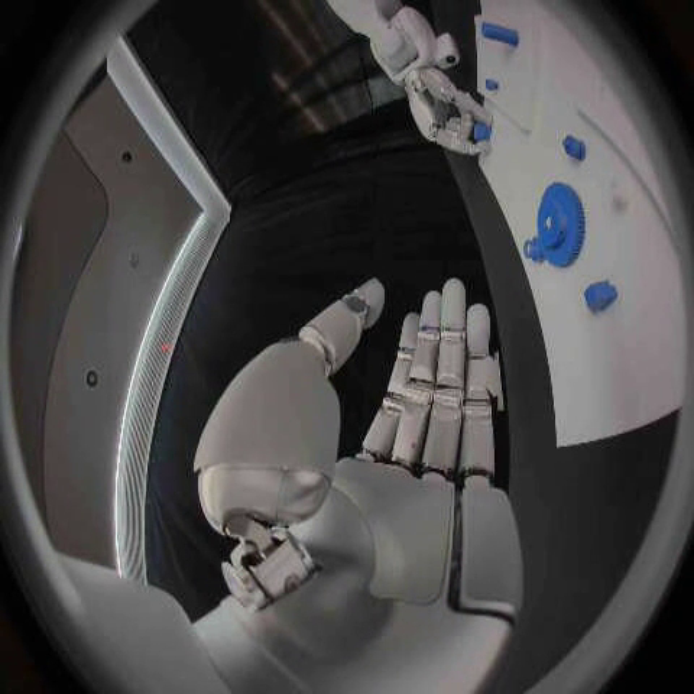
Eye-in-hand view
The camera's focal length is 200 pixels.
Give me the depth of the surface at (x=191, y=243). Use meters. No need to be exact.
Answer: About 1.12 meters
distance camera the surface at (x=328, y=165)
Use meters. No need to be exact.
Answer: About 1.17 meters
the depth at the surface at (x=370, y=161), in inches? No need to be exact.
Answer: About 41 inches
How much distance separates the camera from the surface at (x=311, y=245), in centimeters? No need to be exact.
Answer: About 90 centimeters
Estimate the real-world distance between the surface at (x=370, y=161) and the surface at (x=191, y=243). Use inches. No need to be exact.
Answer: About 54 inches
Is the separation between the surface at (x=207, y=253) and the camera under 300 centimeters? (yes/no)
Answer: Yes
